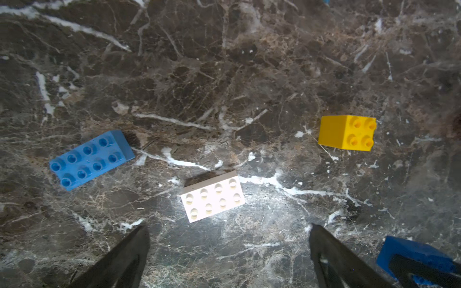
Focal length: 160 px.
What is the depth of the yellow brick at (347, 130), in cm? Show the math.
Actual span ≈ 3.2 cm
Edges: (345, 149), (349, 115)
Span in pixels = sqrt((349 - 345)^2 + (149 - 115)^2) = 34 px
Depth = focal length * actual span / span in pixels = 160 * 3.2 / 34 = 15.1 cm
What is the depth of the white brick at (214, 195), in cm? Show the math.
Actual span ≈ 6.4 cm
Edges: (183, 206), (241, 187)
Span in pixels = sqrt((241 - 183)^2 + (206 - 187)^2) = 61 px
Depth = focal length * actual span / span in pixels = 160 * 6.4 / 61 = 16.8 cm
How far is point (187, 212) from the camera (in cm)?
17.3
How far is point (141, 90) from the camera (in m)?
0.170
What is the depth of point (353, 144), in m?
0.157
